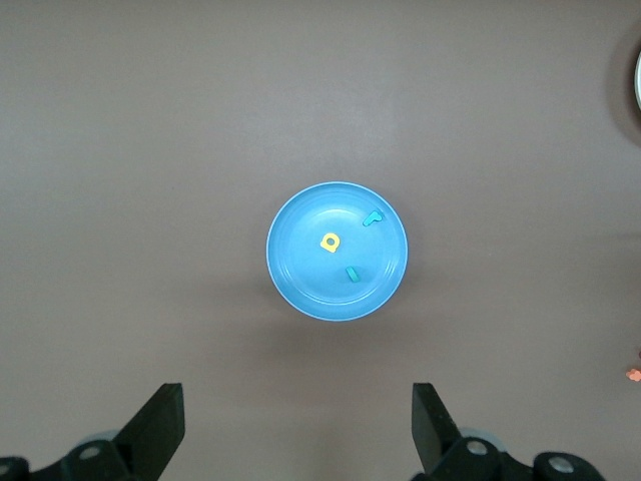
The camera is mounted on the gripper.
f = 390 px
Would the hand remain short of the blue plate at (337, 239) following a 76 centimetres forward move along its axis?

No

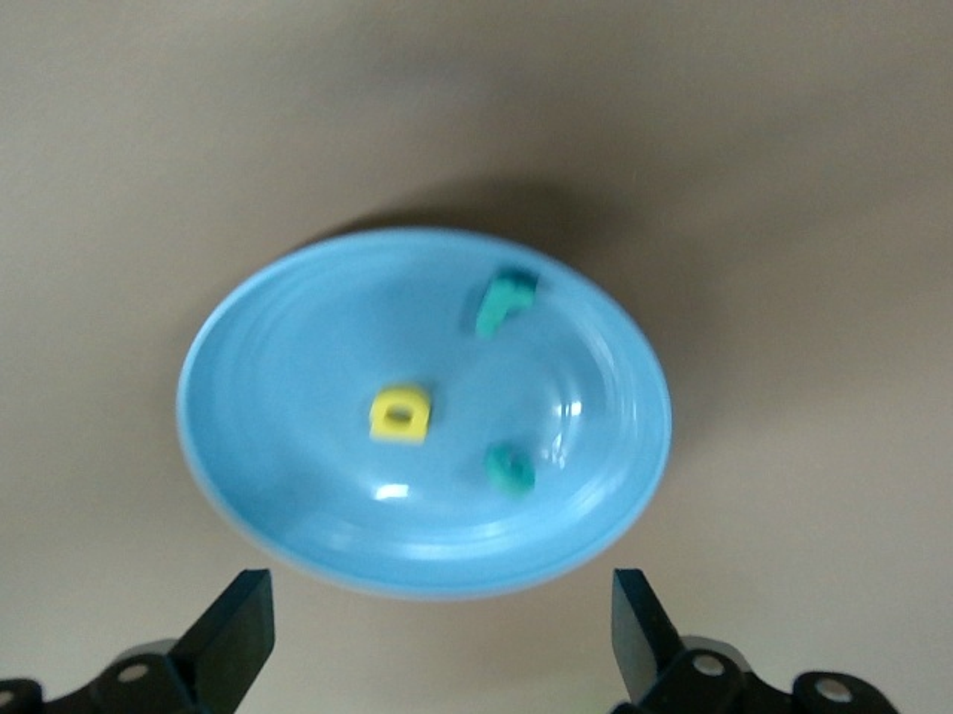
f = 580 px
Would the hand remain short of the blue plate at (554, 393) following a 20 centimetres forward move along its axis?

No

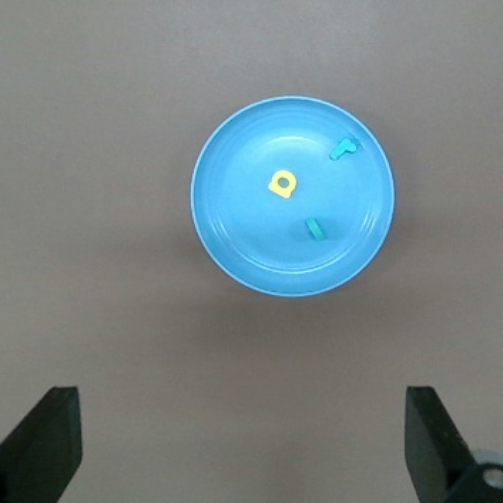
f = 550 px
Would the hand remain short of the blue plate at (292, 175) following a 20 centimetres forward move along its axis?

Yes

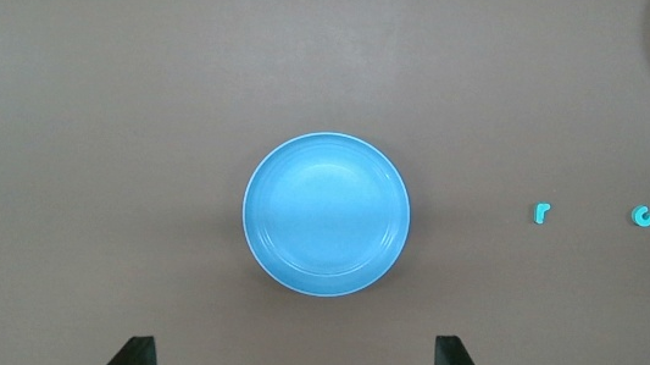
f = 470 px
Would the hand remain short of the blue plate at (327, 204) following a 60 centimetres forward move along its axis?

No

